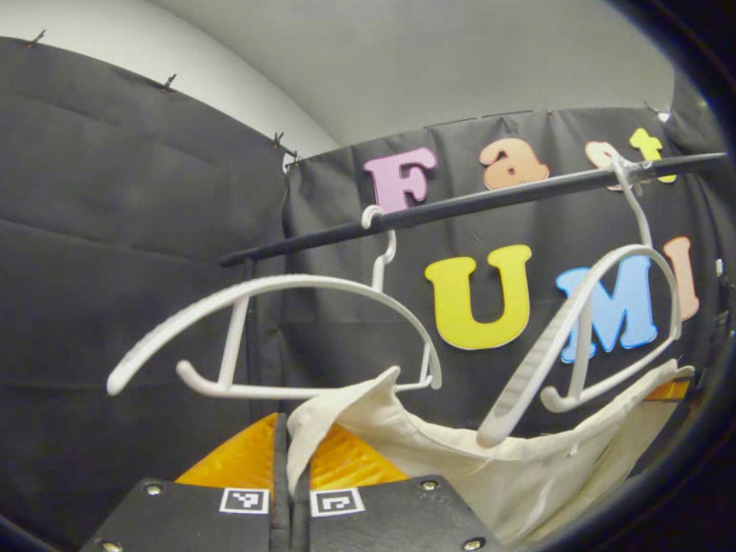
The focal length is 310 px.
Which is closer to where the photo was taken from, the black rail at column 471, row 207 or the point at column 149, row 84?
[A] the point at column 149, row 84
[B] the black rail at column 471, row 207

B

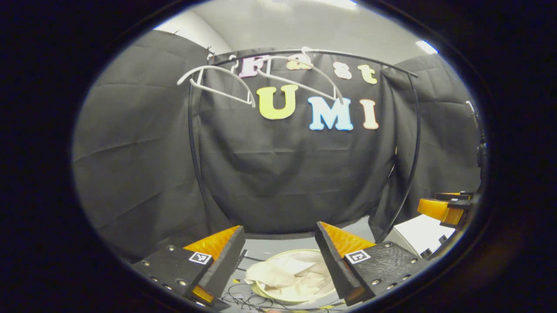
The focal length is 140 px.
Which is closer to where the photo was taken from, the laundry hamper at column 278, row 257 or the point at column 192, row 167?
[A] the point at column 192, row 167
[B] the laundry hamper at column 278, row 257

B

